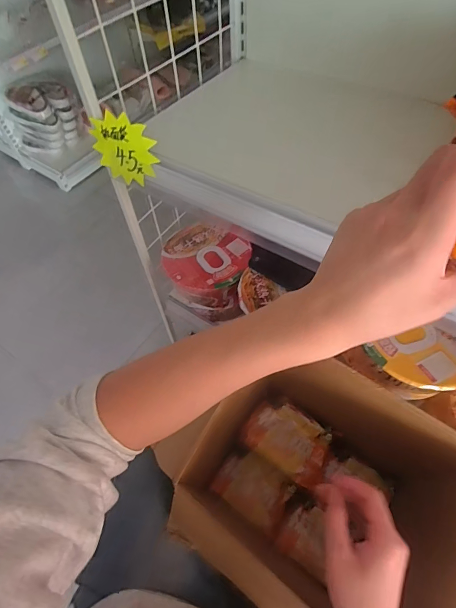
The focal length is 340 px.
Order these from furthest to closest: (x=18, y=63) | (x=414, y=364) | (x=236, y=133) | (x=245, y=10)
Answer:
(x=18, y=63) → (x=236, y=133) → (x=245, y=10) → (x=414, y=364)

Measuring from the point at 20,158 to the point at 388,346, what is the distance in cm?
215.2

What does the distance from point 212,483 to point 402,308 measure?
1.839 ft

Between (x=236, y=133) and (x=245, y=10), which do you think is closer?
(x=245, y=10)

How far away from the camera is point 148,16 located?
1.889m

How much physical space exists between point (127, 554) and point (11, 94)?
1.876 m

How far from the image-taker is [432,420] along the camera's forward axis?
38.9cm

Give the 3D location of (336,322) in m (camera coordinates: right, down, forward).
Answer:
(0.069, 0.012, 0.220)

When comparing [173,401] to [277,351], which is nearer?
[277,351]

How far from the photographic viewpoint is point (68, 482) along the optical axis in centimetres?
22.6

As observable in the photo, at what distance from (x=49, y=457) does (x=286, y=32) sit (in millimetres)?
702

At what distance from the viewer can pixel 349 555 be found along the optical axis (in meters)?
0.298

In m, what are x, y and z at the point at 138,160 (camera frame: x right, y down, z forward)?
(-0.112, -0.179, 0.427)

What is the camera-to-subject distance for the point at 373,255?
19.7 centimetres

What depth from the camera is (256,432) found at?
63.5 cm

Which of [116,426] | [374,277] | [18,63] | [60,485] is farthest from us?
[18,63]

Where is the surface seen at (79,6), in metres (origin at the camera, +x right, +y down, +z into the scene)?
(-0.734, -1.471, 1.692)

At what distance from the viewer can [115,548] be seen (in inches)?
16.48

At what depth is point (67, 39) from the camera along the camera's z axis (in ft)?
1.172

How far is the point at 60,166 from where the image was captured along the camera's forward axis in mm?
1829

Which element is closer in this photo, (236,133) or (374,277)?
(374,277)

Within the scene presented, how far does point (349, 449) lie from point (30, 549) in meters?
0.597

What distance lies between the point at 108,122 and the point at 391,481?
72.5 centimetres
